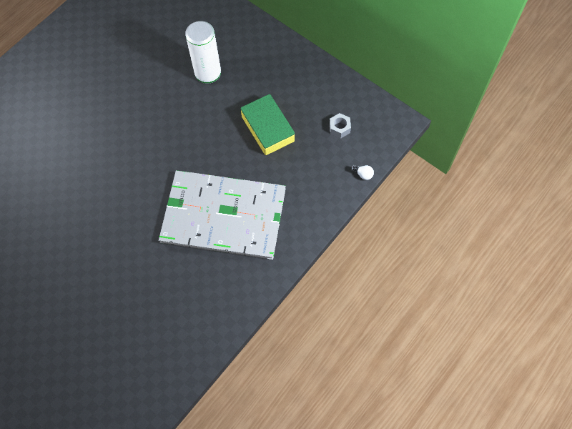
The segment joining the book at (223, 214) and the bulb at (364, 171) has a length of twenty-seven centimetres.
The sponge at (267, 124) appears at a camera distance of one hundred thirty centimetres.
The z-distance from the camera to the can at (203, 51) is one hundred twenty-seven centimetres.
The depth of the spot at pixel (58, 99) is one hundred thirty-six centimetres.
